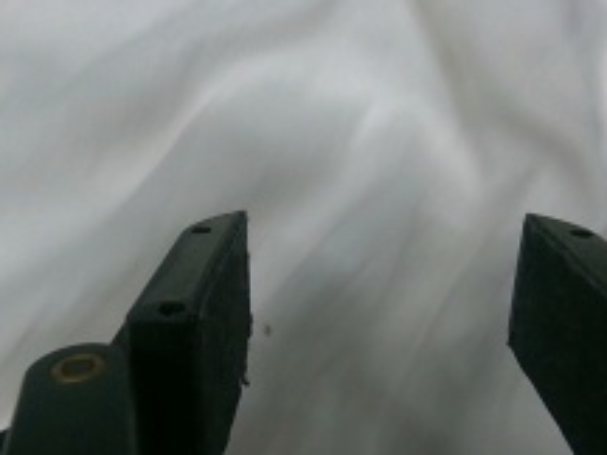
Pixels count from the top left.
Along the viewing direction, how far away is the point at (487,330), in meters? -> ~0.143 m.
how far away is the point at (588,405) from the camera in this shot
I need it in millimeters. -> ~75 mm.
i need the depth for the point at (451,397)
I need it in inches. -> ~5.3 in.
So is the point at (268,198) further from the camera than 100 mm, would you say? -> Yes.
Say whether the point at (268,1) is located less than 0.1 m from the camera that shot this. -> No.
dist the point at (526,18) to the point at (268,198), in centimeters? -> ~10.1 cm.
